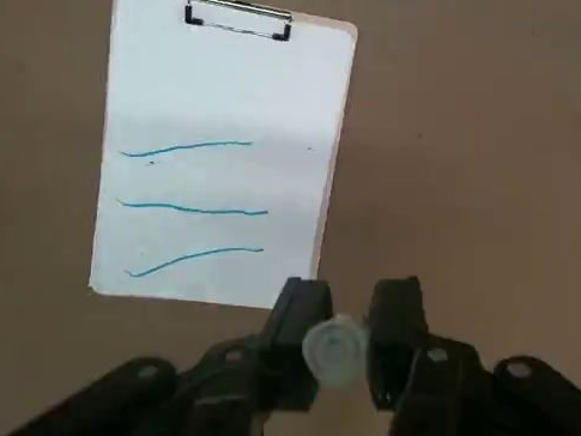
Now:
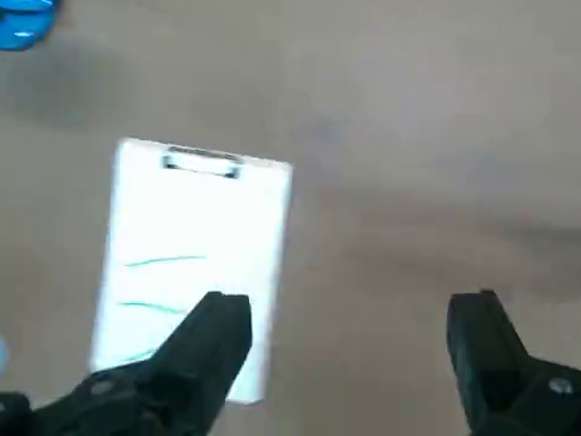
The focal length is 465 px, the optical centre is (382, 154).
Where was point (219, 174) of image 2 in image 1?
[263, 34]
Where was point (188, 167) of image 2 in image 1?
[220, 23]
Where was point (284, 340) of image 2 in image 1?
[339, 236]
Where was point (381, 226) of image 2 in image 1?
[457, 104]
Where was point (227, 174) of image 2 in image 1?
[274, 35]
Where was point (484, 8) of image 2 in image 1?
out of view
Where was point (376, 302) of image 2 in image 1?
[445, 188]
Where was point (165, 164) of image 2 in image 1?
[188, 18]
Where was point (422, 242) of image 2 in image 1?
[499, 122]
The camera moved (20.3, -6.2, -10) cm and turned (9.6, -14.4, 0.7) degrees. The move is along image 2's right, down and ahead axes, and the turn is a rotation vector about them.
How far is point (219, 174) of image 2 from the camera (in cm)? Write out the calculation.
Same point in image 1: (263, 34)
Lens distortion: small
Corrected for the turn = (263, 34) rotated by (-9.6, 14.4, -0.7) degrees = (383, 118)
Parallax in x = 383 − 219 = 164 px
Pixels from centre = 383 − 382 = 1 px
Depth = (focal length × move right − pixels from centre × move ahead) / parallax = (465 × 20.3 − 1 × (-10)) / 164 = (9439.5 − (-10)) / 164 = 9449.5 / 164 = 57.6 cm
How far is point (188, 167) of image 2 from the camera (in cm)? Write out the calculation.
Same point in image 1: (220, 23)
Lens distortion: small
Corrected for the turn = (220, 23) rotated by (-9.6, 14.4, -0.7) degrees = (345, 110)
Parallax in x = 345 − 188 = 157 px
Pixels from centre = 345 − 382 = -37 px
Depth = (focal length × move right − pixels from centre × move ahead) / parallax = (465 × 20.3 − (-37) × (-10)) / 157 = (9439.5 − 370) / 157 = 9069.5 / 157 = 57.8 cm
